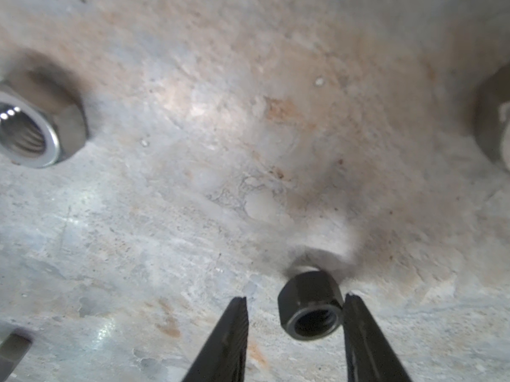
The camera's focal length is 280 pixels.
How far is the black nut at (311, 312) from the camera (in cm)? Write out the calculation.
Actual size ≈ 2.3 cm
Edge pixels: (304, 272), (317, 338)
Apparent size = √((317 - 304)² + (338 - 272)²) = 67 px
Depth = focal length · actual size / apparent size = 280 · 2.3 / 67 = 9.6 cm
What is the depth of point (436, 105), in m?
0.07
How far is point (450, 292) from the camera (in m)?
0.10
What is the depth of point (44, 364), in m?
0.17
